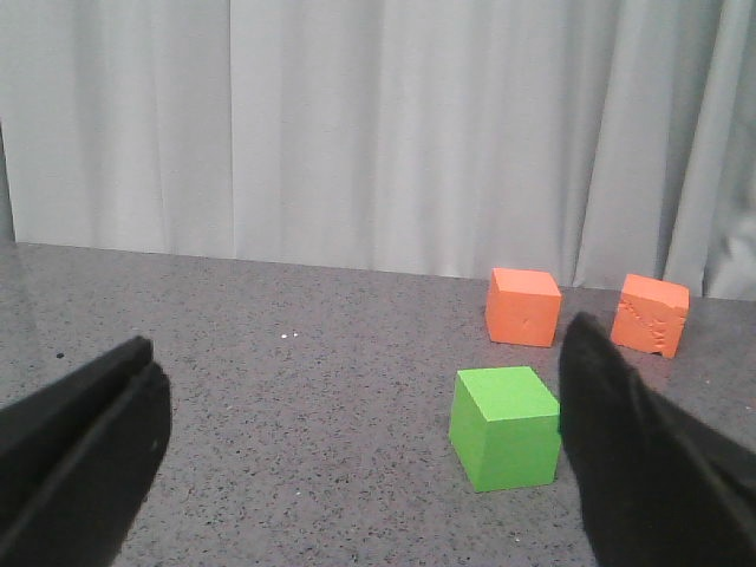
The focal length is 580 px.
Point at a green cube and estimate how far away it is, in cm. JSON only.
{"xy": [504, 437], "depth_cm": 39.7}
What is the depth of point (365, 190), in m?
0.726
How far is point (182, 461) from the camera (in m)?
0.421
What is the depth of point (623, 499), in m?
0.083
